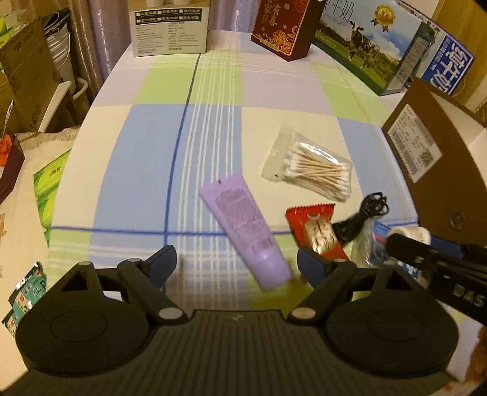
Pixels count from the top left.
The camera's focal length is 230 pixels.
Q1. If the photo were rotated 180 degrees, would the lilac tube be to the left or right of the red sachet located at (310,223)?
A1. right

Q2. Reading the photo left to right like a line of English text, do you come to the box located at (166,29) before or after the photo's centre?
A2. before

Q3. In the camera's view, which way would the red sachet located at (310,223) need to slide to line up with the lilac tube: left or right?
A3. left

